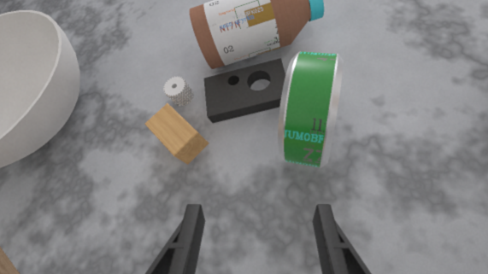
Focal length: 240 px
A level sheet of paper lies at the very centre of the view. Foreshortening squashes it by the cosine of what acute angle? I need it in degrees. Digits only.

27

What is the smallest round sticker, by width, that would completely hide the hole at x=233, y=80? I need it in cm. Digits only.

1.2

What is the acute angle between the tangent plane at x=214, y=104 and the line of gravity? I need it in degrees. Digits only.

90

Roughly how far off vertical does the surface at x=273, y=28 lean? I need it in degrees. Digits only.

23

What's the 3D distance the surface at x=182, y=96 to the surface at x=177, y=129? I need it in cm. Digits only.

4.8

